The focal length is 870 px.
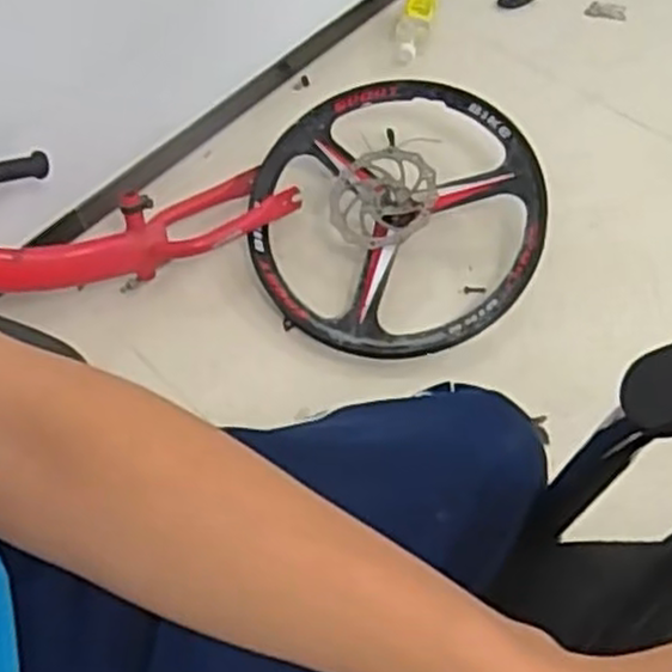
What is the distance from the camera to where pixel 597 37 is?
4.737 ft

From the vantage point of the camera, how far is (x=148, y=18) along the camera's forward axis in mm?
1186

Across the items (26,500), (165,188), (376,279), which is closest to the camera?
(26,500)

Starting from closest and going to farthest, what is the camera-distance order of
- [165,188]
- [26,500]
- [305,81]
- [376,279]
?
[26,500], [376,279], [165,188], [305,81]

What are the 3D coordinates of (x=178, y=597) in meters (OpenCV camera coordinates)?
(-0.059, 0.097, 0.346)

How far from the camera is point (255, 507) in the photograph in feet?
1.100

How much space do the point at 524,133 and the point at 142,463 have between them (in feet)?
3.272

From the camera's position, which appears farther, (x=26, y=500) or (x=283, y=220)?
(x=283, y=220)

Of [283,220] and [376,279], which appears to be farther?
[283,220]

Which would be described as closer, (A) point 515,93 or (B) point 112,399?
(B) point 112,399

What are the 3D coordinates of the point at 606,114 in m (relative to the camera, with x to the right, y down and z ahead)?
(0.419, -0.344, 1.294)

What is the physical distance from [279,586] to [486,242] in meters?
1.030

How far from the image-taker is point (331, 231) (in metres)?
1.262

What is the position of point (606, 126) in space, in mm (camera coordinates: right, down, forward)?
(411, -319, 1271)

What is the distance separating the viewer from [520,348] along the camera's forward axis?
1.162 metres

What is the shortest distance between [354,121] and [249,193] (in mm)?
205

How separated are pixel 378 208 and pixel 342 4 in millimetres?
441

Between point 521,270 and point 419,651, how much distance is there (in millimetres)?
852

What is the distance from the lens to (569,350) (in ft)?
3.793

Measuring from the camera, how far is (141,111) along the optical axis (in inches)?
48.88

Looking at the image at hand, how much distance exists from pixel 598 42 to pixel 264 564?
1339mm

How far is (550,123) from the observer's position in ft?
4.165

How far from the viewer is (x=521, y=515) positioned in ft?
1.783
